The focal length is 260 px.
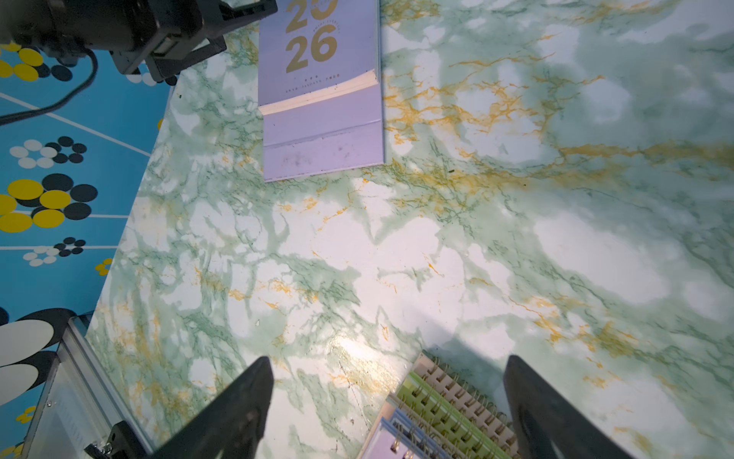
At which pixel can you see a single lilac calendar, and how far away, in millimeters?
[321,99], 280 millimeters

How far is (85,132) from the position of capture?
35.4 centimetres

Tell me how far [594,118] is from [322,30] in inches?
10.62

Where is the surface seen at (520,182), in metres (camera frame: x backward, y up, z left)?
(-0.206, 0.032, -0.112)

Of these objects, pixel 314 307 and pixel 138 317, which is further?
pixel 138 317

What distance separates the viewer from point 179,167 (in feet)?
1.21

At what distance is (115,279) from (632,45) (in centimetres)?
68.4

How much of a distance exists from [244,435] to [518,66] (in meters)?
0.28

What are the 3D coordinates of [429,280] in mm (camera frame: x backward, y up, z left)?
(-225, -45, -43)

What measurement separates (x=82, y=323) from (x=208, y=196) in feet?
1.18

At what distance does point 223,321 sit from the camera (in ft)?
1.02

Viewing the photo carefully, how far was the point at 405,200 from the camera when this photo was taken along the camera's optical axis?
23.8cm

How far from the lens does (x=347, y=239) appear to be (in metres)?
0.26

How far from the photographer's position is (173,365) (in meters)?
0.34

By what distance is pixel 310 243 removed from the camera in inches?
10.75

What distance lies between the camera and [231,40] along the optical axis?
349mm

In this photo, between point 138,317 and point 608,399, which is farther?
point 138,317

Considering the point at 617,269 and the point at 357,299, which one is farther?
the point at 357,299
